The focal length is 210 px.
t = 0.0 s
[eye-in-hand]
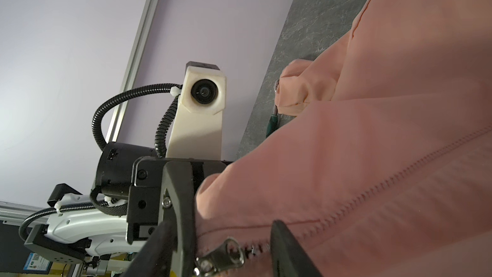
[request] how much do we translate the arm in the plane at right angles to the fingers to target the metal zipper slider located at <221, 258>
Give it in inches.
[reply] right 0.1 inches, down 0.4 inches
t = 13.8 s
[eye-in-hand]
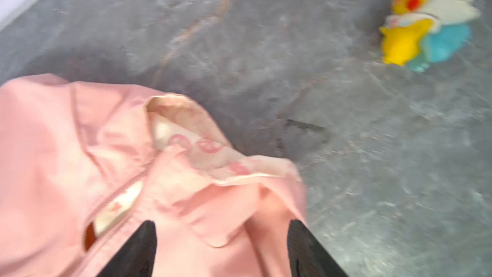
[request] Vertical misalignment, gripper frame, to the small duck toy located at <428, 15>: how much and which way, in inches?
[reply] up 3.0 inches
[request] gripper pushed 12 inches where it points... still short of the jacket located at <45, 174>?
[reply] nope
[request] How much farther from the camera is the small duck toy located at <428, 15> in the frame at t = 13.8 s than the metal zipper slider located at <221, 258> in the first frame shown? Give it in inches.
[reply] 1.8 inches
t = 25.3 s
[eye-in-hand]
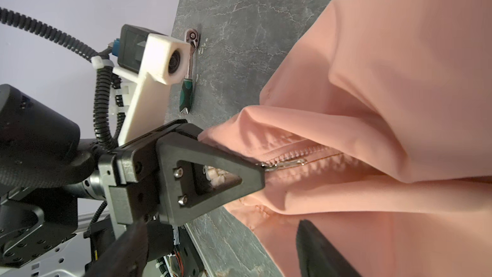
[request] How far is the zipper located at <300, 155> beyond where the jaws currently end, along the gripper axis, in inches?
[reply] 2.2 inches
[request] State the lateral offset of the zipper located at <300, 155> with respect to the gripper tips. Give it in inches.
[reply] right 2.2 inches
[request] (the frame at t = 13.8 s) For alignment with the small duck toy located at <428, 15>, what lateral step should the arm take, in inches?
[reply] right 5.4 inches
